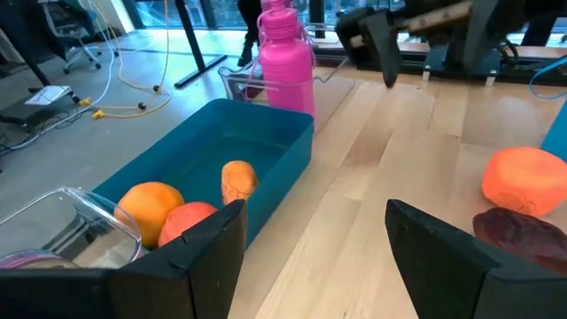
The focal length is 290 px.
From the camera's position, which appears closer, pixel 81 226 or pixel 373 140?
pixel 81 226

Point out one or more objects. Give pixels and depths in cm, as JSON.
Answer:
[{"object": "orange fruit", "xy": [148, 208], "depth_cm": 28.9}]

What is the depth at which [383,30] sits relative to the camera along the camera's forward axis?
259 mm

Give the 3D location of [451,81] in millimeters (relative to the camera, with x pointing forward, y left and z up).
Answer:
(553, -320, 158)

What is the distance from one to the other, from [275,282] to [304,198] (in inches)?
4.59

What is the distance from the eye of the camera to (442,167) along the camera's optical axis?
0.392 meters

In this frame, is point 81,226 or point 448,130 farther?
point 448,130

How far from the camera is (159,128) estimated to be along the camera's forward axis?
2.200 meters

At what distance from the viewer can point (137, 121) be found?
231.0 centimetres

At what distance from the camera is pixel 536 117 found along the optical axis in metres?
0.445

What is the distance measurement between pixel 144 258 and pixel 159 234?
10.00 inches

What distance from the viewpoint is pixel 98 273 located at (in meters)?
0.037

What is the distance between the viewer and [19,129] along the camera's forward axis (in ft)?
7.926

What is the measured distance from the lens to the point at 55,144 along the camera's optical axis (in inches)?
86.64

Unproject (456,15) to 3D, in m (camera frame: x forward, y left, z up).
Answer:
(0.244, -0.146, 0.126)

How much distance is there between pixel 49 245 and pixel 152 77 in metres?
2.974

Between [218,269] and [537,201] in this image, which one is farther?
[537,201]

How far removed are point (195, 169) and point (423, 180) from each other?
334mm
